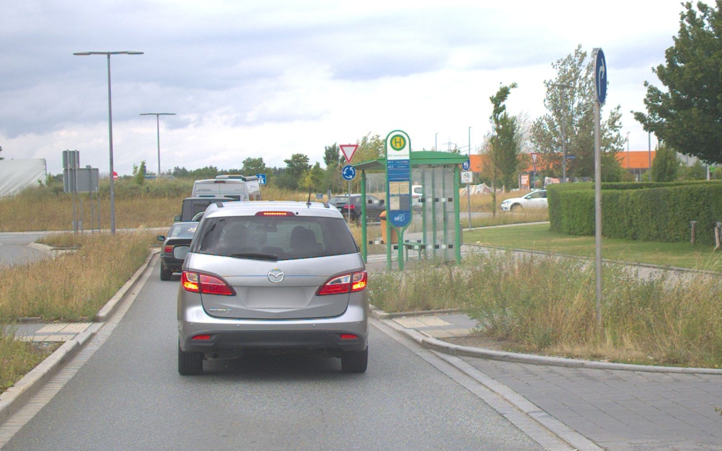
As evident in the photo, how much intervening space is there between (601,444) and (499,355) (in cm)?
493

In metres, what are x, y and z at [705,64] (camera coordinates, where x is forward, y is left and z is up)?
(31.67, -7.35, 3.40)

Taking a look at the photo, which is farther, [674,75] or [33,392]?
[674,75]

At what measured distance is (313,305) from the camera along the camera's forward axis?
1278 cm

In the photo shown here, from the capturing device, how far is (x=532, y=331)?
15987 mm

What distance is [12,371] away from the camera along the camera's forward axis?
499 inches

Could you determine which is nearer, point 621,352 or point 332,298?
point 332,298

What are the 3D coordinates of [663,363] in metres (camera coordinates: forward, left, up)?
(14.00, -2.86, -1.29)

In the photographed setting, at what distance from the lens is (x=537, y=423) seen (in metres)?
10.6

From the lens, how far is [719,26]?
3338cm

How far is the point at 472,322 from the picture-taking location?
19.1m

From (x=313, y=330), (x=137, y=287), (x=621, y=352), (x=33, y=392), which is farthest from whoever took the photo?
(x=137, y=287)

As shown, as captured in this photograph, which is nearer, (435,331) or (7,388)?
(7,388)

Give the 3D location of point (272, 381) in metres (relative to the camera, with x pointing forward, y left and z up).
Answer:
(13.16, 0.78, -1.37)

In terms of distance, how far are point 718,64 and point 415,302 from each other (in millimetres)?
13610

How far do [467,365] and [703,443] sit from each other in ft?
16.5

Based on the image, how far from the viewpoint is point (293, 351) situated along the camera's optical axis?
1272cm

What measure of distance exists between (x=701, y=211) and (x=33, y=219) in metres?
40.3

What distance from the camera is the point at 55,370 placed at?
13.2 metres

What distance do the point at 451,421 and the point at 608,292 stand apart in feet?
18.4

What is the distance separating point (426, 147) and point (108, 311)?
485 inches

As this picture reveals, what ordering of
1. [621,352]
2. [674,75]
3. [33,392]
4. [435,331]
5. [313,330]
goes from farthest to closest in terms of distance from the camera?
[674,75] → [435,331] → [621,352] → [313,330] → [33,392]

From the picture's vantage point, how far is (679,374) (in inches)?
504
